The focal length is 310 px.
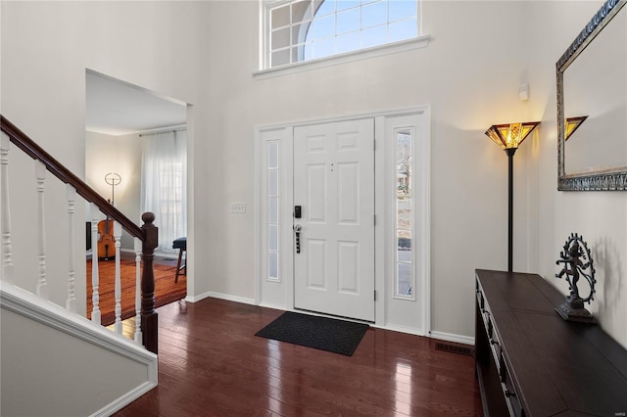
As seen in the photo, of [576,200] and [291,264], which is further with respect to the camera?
[291,264]

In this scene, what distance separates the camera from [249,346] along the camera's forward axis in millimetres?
2564

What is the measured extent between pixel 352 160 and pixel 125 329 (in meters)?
2.67

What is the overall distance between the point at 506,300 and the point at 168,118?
574cm

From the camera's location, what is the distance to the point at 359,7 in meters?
3.08

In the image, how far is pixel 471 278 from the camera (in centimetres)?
260

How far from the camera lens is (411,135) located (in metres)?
2.79

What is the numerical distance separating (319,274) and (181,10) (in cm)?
321

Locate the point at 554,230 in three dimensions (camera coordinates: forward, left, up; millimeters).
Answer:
(1870, -1463, -134)

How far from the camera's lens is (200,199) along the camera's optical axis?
3.63 m

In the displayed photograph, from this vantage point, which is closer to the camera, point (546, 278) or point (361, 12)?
point (546, 278)

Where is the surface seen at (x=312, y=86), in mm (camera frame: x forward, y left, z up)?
(3152, 15, 1246)

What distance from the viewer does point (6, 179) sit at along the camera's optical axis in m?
1.42

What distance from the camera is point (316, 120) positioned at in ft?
10.2

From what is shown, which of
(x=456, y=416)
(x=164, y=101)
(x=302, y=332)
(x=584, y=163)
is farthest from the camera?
(x=164, y=101)

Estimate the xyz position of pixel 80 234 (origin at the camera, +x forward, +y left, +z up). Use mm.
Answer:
(2500, 1884, -210)

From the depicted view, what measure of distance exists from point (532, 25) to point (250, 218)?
3.03 m

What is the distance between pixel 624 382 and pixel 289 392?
5.43 feet

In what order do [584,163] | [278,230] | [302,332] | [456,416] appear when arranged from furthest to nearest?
[278,230], [302,332], [456,416], [584,163]

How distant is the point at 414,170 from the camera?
2783 mm

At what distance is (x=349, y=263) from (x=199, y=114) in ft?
7.94

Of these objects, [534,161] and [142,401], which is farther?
[534,161]

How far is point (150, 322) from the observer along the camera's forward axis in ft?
6.85
